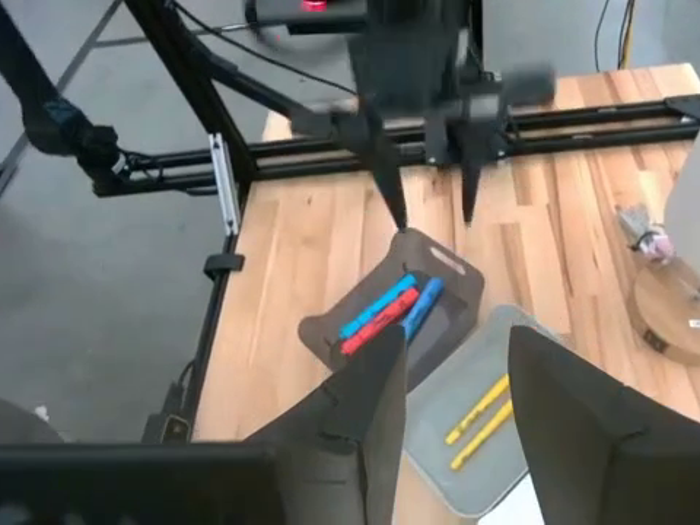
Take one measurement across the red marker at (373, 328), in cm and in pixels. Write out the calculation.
Real span ≈ 12.0 cm
Edge pixels: (345, 353), (416, 291)
Span in pixels = √((416 - 345)² + (353 - 291)²) = 94 px
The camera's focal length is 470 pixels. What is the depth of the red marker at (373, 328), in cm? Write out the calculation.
Depth = focal length · real span / span in pixels = 470 · 12.0 / 94 = 60.0 cm
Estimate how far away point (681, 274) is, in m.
0.568
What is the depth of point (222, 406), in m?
0.585
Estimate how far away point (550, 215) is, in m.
0.683
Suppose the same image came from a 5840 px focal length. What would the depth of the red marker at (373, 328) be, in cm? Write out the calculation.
Depth = focal length · real span / span in pixels = 5840 · 12.0 / 94 = 745.5 cm
